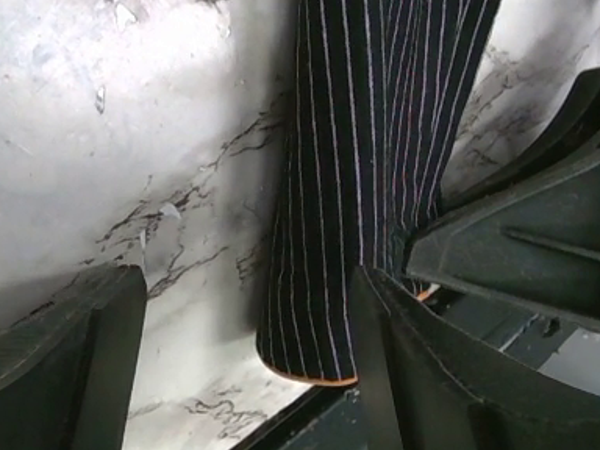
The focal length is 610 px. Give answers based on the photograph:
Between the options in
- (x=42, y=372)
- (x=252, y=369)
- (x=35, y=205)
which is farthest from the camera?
(x=252, y=369)

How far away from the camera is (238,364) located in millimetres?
197

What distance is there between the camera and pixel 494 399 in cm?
7.2

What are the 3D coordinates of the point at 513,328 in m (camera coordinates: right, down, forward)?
(0.124, 0.060, 0.363)

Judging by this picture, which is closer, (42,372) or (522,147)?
(42,372)

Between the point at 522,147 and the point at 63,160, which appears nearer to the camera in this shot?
the point at 63,160

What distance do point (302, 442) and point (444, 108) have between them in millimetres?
143

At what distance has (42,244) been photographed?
132 mm

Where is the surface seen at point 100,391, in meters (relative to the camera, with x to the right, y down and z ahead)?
(-0.036, 0.030, 0.110)

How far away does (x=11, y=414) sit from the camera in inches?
2.89

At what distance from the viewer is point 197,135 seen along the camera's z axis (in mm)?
151

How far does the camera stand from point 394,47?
15.9cm

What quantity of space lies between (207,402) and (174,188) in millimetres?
77

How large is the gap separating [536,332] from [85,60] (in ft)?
1.138

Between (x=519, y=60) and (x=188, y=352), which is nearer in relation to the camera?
(x=188, y=352)

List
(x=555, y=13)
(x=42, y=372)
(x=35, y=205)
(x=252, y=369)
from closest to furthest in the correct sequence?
(x=42, y=372)
(x=35, y=205)
(x=252, y=369)
(x=555, y=13)

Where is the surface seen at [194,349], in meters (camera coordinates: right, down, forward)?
(-0.031, 0.036, 0.180)

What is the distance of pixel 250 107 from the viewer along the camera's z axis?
0.160 meters

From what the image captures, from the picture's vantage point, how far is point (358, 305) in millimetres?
138

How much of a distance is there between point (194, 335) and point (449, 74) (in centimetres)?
10.7

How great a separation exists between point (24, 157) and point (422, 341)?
0.280 feet

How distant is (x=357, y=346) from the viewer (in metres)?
0.142
